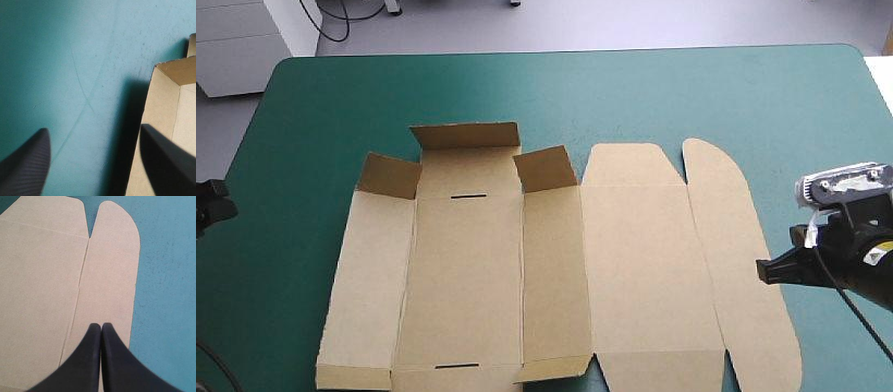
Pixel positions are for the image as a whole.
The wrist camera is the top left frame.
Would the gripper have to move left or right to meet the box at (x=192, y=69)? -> right
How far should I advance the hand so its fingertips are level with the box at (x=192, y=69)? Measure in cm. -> 18.8
